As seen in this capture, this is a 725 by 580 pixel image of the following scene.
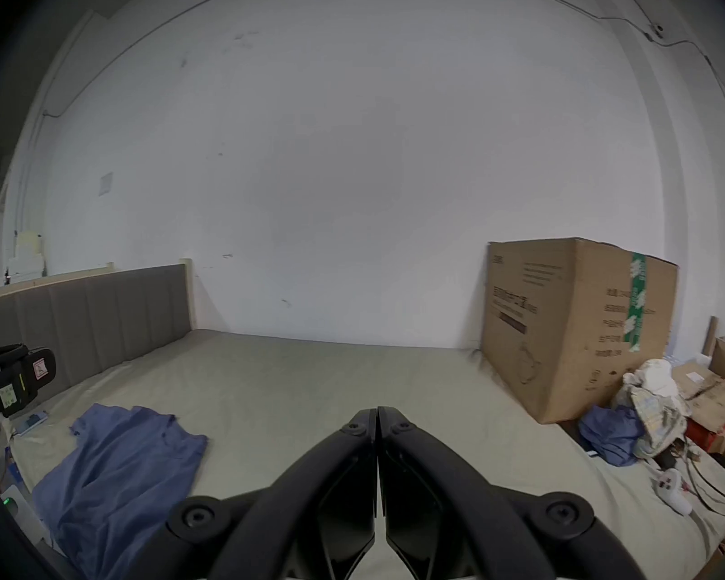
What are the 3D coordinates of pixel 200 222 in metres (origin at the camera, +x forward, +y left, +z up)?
(1.188, 0.872, 0.365)

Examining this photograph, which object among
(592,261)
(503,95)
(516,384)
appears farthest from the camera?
(503,95)

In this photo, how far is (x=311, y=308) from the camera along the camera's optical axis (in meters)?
1.187

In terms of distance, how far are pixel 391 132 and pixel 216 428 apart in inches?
49.96

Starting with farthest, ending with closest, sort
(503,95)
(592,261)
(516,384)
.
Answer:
(503,95)
(516,384)
(592,261)

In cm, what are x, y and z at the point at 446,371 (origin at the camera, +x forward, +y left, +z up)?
(87.0, -30.5, -29.6)

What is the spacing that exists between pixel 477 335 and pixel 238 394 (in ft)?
3.370

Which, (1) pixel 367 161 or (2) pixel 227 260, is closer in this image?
(1) pixel 367 161

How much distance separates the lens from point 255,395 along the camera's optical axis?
671 millimetres

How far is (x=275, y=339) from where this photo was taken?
3.786 feet

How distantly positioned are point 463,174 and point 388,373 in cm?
90.6

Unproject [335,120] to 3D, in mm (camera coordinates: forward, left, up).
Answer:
(1045, 139, 801)

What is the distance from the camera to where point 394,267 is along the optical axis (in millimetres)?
1121

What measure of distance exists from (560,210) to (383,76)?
110.2 centimetres

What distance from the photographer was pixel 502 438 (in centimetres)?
48.6

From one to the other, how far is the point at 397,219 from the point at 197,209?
105.9 cm

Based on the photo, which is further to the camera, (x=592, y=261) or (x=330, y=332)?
(x=330, y=332)

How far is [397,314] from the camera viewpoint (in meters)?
1.148

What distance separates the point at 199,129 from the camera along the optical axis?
3.656 feet

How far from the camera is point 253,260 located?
1.186 meters

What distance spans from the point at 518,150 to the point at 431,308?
88.9 cm

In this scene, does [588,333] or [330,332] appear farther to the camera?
[330,332]

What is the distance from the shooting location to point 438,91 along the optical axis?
0.969 metres
